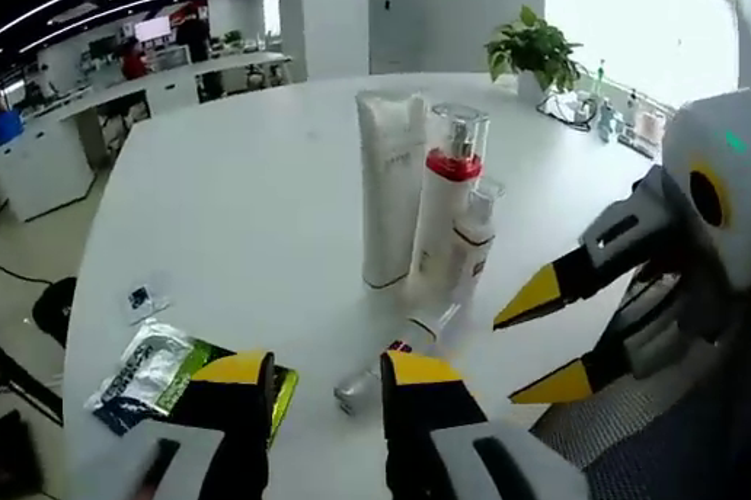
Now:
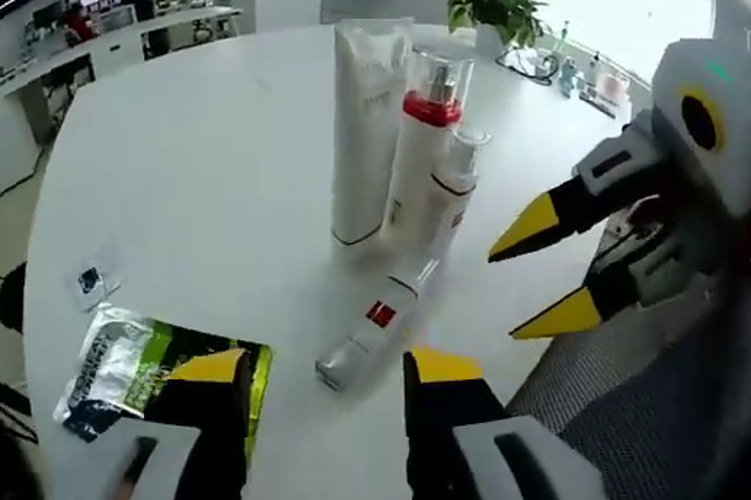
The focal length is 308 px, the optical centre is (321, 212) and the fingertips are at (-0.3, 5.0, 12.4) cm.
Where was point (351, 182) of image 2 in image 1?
[377, 233]
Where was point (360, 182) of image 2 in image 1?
[385, 233]
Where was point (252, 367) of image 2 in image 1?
[277, 382]
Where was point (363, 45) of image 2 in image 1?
[383, 112]
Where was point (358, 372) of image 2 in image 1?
[373, 400]
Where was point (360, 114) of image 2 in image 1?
[382, 173]
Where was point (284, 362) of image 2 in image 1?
[306, 388]
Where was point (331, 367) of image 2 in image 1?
[349, 394]
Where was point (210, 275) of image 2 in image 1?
[251, 306]
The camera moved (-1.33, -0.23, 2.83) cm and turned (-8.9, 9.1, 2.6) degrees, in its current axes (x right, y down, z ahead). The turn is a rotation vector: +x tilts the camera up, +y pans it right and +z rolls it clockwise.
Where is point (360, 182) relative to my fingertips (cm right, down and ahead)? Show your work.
In image 1: (385, 233)
Lens distortion: small
With the camera's turn undone = (385, 233) rotated by (8.9, -9.1, -2.6) degrees = (335, 183)
Shift in x = 335 - 360 = -25 px
Pixels from centre = 335 - 321 = 14 px
Depth = (focal length * move right - pixels from centre * move ahead) / shift = (308 * (-1.33) - 14 * 2.83) / (-25) = (-409.64 - 39.62) / (-25) = -449.26 / (-25) = 18.0 cm
Right of the camera = (x - centre x) * depth / focal length = (360 - 321) * 18.0 / 308 = 2.3 cm
Down from the camera = (y - centre y) * depth / focal length = (182 - 212) * 18.0 / 308 = -1.8 cm
From the fingertips = (right, down, depth) - fingertips = (2.3, -1.8, 18.0) - (-0.3, 5.0, 12.4) = (2.6, -6.8, 5.6) cm
Between the fingers? no
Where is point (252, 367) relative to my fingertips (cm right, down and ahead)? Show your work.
In image 1: (277, 382)
Lens distortion: too large to triangulate
Depth by eye: about 18.7 cm
Right of the camera: about -4.7 cm
Down from the camera: about 10.6 cm
From the fingertips = (right, down, depth) - fingertips = (-4.7, 10.6, 18.7) - (-0.3, 5.0, 12.4) = (-4.4, 5.6, 6.3) cm
Between the fingers? no
